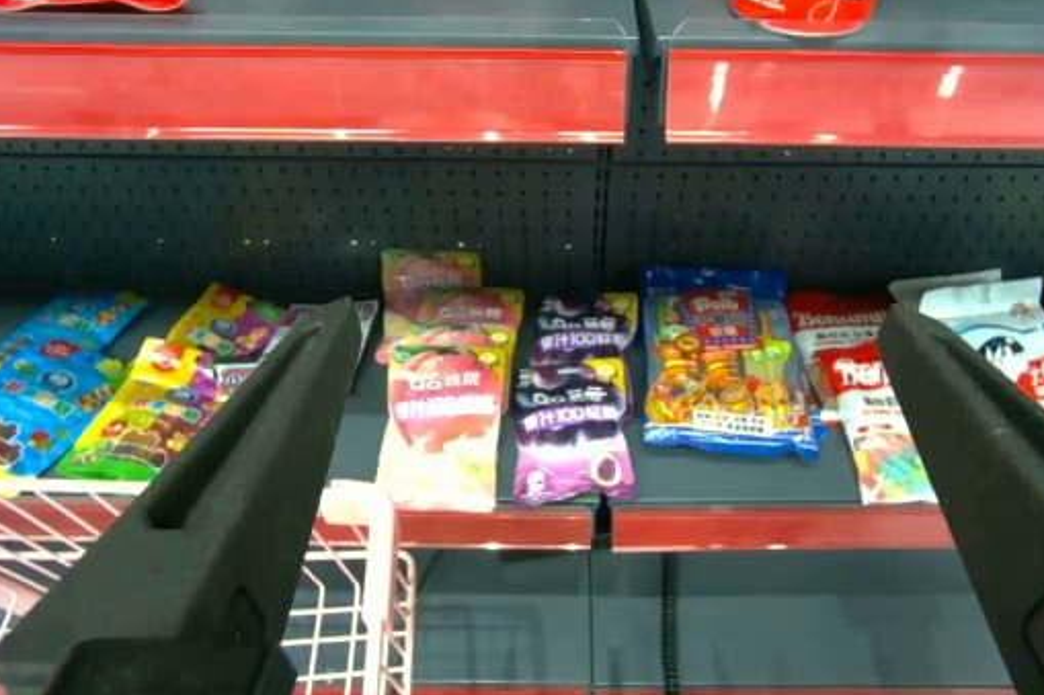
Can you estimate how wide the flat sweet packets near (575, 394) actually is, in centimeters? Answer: around 10cm
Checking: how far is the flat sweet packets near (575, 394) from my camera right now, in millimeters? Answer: around 658mm
